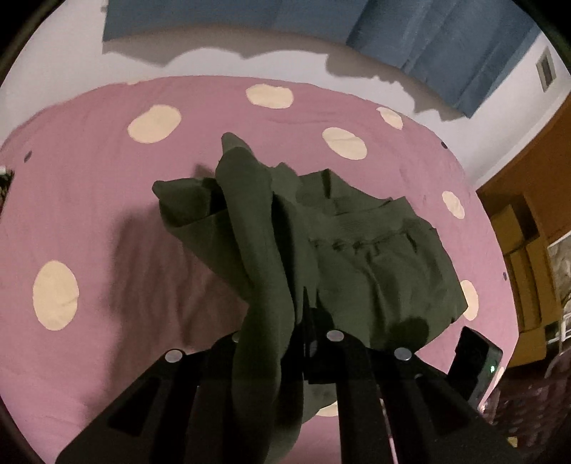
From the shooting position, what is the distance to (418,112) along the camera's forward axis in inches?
30.49

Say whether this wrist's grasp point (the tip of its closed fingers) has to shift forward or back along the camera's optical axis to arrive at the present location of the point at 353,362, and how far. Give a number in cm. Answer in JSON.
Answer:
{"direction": "back", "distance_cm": 6.8}

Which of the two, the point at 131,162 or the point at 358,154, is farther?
the point at 358,154

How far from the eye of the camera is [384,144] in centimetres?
46.2

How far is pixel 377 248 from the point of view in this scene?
28.4cm

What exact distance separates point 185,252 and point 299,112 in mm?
361

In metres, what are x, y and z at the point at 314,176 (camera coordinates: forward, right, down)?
(0.348, 0.044, -0.101)

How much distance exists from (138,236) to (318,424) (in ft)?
1.040

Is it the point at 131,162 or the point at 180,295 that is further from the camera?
the point at 131,162

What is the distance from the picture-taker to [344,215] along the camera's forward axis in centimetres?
31.6

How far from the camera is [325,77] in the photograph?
0.609 meters

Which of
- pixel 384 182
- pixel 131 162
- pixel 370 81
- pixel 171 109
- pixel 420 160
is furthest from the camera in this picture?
pixel 370 81

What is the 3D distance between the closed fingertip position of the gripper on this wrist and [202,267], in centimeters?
15.1

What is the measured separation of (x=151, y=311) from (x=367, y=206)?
1.132 feet

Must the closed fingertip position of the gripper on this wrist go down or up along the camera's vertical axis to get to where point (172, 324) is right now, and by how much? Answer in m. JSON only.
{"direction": "down", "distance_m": 0.060}

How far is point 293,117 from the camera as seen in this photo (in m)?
0.400

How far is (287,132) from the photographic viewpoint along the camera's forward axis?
1.237 feet

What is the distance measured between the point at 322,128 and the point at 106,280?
46.2cm

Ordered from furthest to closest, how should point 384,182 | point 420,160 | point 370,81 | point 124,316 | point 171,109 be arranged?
point 370,81, point 420,160, point 384,182, point 171,109, point 124,316

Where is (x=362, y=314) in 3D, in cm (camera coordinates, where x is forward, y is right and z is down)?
(24.0, 8.9, 9.1)

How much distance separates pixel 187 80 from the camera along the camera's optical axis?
368 millimetres

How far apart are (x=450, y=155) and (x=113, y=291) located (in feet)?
3.285

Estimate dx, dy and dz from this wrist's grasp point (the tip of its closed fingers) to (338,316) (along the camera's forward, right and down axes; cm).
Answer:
(9.7, 5.7, 5.2)

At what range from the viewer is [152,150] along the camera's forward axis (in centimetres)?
27.9

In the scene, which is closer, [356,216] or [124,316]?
[124,316]

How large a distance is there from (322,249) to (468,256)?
438mm

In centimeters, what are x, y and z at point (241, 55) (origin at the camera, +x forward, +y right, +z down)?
(48.0, -14.1, -55.7)
